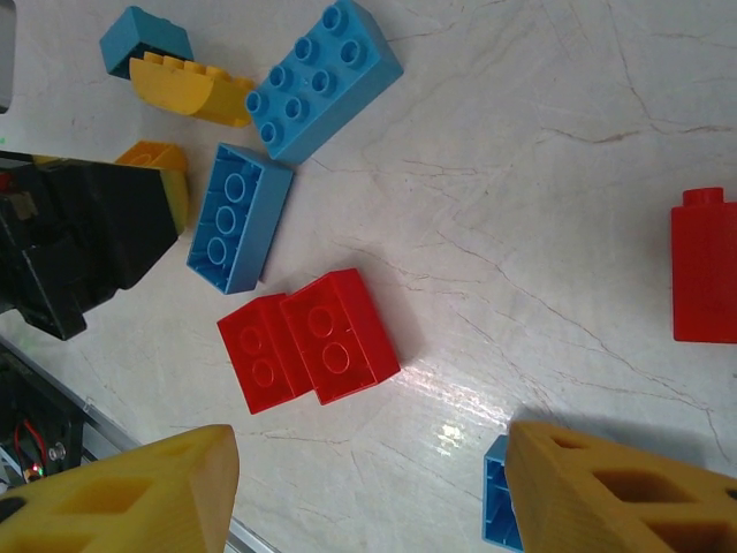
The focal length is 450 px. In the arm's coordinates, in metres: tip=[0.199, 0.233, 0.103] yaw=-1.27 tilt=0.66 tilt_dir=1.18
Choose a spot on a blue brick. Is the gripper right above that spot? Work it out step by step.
Blue brick: pixel (334, 72)
Going straight down, the gripper lands at: (494, 356)
Offset right in the picture ≈ -0.055 m
Offset up in the picture ≈ 0.110 m
Picture right, in the arm's axes = (cos(yaw), sin(yaw)) = (cos(-1.27), sin(-1.27)) = (0.296, -0.955)
Picture up, in the arm's axes = (-sin(yaw), cos(yaw)) = (0.955, 0.296)
Move = offset right × picture right + offset up × picture up = -0.055 × (0.296, -0.955) + 0.110 × (0.955, 0.296) = (0.089, 0.085) m
Target = tip + move = (0.199, 0.233) + (0.089, 0.085) = (0.288, 0.318) m
Length of the move = √(0.089² + 0.085²) = 0.123 m
Lined up (within 0.02 m)? 0.123 ≥ 0.02, so no
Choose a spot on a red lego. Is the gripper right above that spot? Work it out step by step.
Red lego: pixel (705, 224)
Going straight down, the gripper lands at: (494, 356)
Offset right in the picture ≈ 0.063 m
Offset up in the picture ≈ 0.047 m
Picture right, in the arm's axes = (cos(yaw), sin(yaw)) = (cos(-1.27), sin(-1.27)) = (0.296, -0.955)
Picture up, in the arm's axes = (-sin(yaw), cos(yaw)) = (0.955, 0.296)
Move = offset right × picture right + offset up × picture up = 0.063 × (0.296, -0.955) + 0.047 × (0.955, 0.296) = (0.064, -0.046) m
Target = tip + move = (0.199, 0.233) + (0.064, -0.046) = (0.263, 0.187) m
Length of the move = √(0.064² + (-0.046)²) = 0.079 m
Lined up (within 0.02 m)? 0.079 ≥ 0.02, so no
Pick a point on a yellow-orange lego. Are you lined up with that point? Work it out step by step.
Yellow-orange lego: pixel (192, 89)
Going straight down, the gripper lands at: (494, 356)
Offset right in the picture ≈ -0.124 m
Offset up in the picture ≈ 0.115 m
Picture right, in the arm's axes = (cos(yaw), sin(yaw)) = (cos(-1.27), sin(-1.27)) = (0.296, -0.955)
Picture up, in the arm's axes = (-sin(yaw), cos(yaw)) = (0.955, 0.296)
Move = offset right × picture right + offset up × picture up = -0.124 × (0.296, -0.955) + 0.115 × (0.955, 0.296) = (0.073, 0.152) m
Target = tip + move = (0.199, 0.233) + (0.073, 0.152) = (0.272, 0.385) m
Length of the move = √(0.073² + 0.152²) = 0.169 m
Lined up (within 0.02 m)? 0.169 ≥ 0.02, so no
